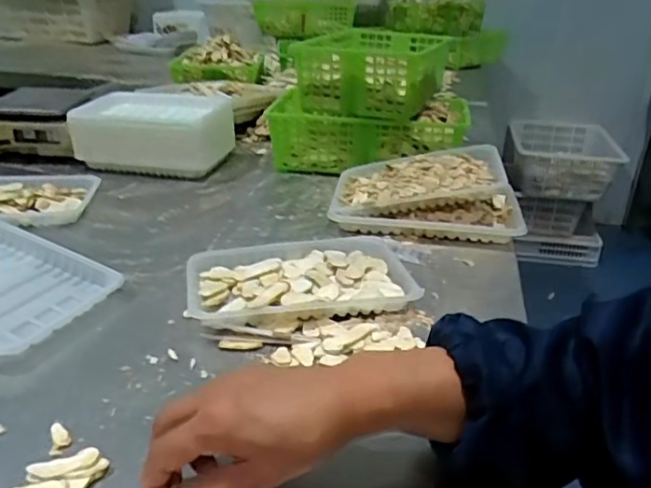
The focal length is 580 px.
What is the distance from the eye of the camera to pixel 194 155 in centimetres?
95.0

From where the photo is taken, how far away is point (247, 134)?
126.2 centimetres

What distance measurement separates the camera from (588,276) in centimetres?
238.5

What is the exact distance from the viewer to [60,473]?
39.6 centimetres

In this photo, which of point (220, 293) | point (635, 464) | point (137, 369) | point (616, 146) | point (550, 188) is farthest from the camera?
point (616, 146)

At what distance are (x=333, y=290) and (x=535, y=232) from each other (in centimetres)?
205.1

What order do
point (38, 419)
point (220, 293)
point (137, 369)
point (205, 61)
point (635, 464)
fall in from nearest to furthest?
1. point (635, 464)
2. point (38, 419)
3. point (137, 369)
4. point (220, 293)
5. point (205, 61)

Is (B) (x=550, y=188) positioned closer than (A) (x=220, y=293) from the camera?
No

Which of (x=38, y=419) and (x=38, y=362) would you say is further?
(x=38, y=362)

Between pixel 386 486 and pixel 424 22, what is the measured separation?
2498mm

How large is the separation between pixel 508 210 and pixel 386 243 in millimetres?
203

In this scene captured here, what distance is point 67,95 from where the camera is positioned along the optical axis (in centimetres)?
118.3

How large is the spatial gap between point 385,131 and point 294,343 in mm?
506

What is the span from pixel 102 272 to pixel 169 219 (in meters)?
0.203

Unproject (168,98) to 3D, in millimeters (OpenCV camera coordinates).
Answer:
(-306, -284, 1156)

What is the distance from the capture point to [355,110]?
95.5cm

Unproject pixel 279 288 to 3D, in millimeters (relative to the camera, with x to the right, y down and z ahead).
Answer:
(-46, 46, 588)

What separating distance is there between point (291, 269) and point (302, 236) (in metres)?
0.142

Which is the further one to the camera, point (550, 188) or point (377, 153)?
point (550, 188)

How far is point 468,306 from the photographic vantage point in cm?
63.7

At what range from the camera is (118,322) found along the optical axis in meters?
0.584

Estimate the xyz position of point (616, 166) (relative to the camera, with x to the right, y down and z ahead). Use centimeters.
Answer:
(114.9, -30.5, 224.7)

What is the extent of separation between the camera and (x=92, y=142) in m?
0.990
